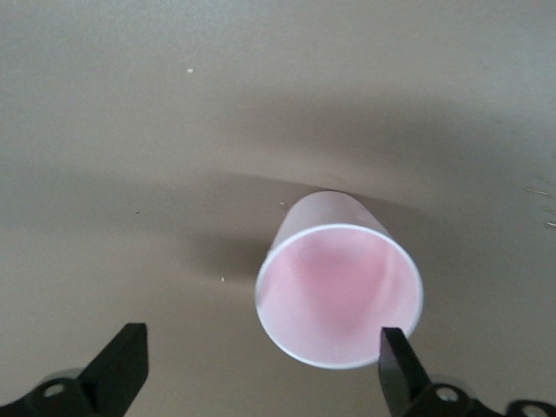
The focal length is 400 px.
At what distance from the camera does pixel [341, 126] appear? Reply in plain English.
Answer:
Estimated at 9.5 inches.
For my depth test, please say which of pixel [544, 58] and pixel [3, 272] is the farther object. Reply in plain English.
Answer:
Farther: pixel [3, 272]
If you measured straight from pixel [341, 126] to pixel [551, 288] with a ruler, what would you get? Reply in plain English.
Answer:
Somewhere around 7.3 inches.
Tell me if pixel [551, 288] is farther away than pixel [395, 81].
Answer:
Yes
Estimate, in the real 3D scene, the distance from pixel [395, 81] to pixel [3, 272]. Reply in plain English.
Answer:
Best guess: 11.6 inches.
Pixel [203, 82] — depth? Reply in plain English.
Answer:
9.3 inches or so.
